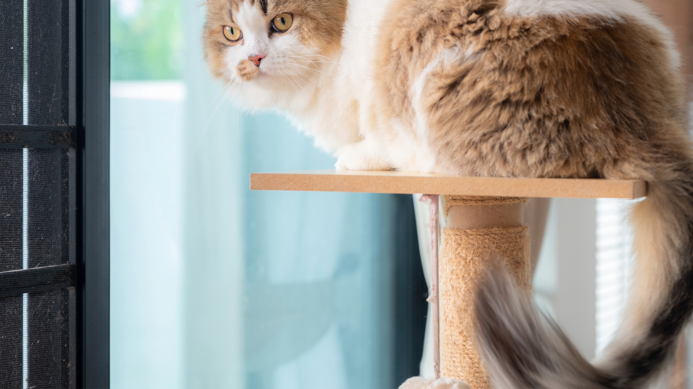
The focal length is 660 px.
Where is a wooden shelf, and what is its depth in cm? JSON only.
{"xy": [444, 184], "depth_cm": 54.2}
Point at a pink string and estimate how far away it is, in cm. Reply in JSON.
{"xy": [435, 274], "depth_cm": 63.1}
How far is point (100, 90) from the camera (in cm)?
74.3
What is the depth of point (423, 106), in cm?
57.5
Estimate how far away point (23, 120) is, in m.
0.681
